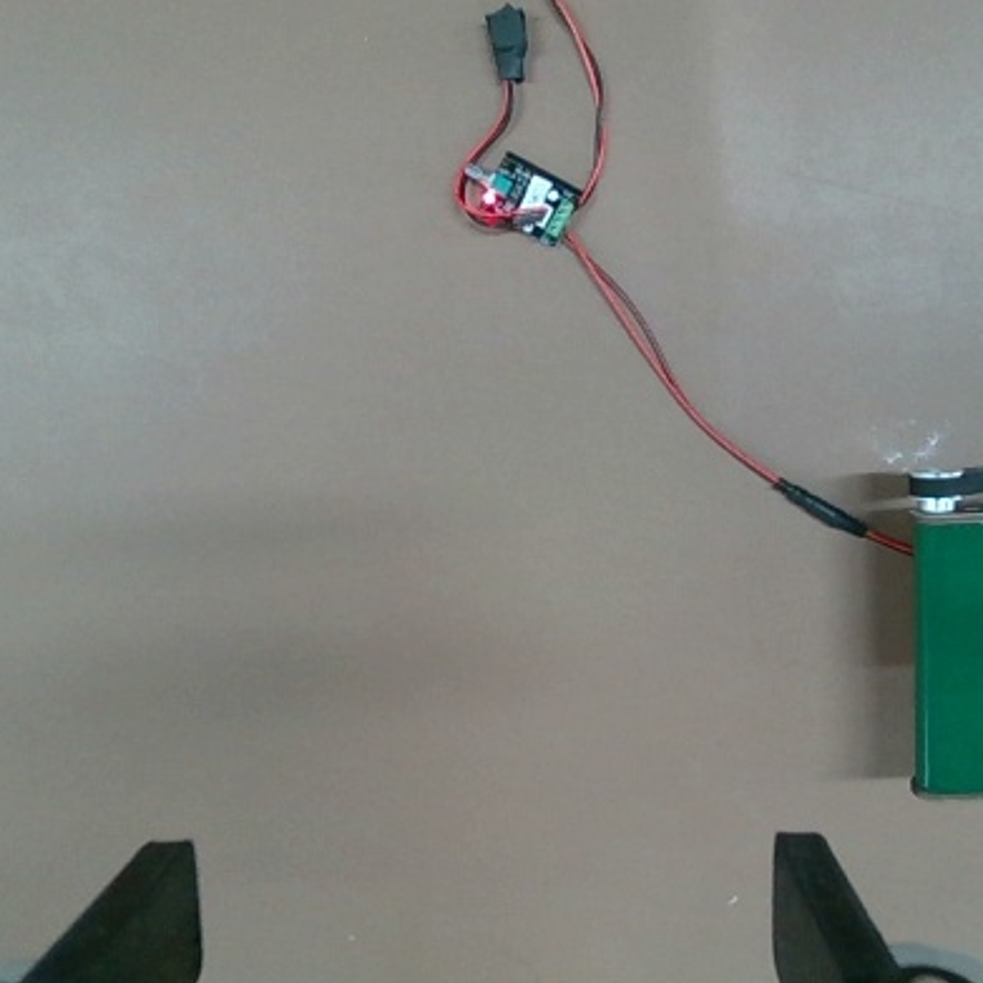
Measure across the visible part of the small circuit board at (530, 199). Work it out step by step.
Physical span: about 5.2 cm
Edge pixels: (486, 176), (568, 220)
Span in the image = sqrt((568 - 486)^2 + (220 - 176)^2) = 93 px
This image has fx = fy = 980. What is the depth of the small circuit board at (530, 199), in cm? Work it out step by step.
Distance from the camera = focal length * physical span / span in the image = 980 * 5.2 / 93 = 54.8 cm
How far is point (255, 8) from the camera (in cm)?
54.7
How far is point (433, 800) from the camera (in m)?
0.615
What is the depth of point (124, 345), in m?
0.581
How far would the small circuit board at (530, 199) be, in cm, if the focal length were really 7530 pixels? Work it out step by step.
Distance from the camera = focal length * physical span / span in the image = 7530 * 5.2 / 93 = 421.0 cm
